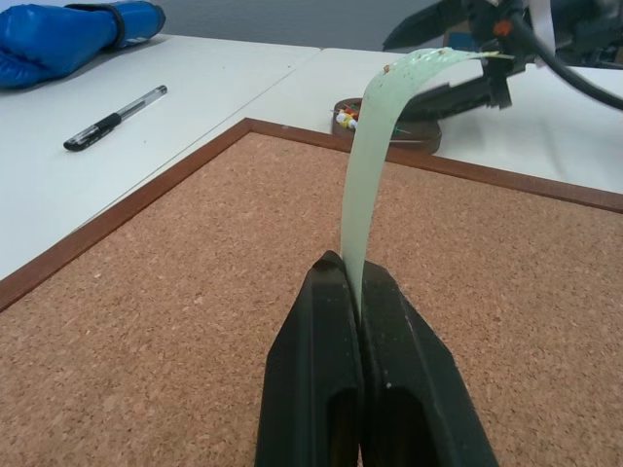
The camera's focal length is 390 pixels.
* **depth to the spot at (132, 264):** 0.198 meters.
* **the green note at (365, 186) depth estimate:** 0.078 meters.
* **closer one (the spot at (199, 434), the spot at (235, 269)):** The spot at (199, 434).
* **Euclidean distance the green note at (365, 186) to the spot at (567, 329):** 0.136 meters.
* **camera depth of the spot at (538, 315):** 0.166 meters.
